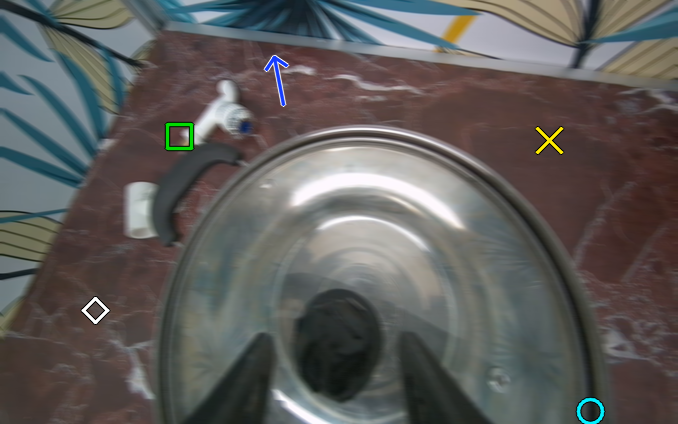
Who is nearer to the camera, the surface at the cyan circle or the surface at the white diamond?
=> The surface at the cyan circle
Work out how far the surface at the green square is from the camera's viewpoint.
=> 352 millimeters
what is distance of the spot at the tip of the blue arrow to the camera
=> 357 millimeters
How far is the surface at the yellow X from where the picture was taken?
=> 262 millimeters
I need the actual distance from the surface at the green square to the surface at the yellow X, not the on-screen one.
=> 476 millimeters
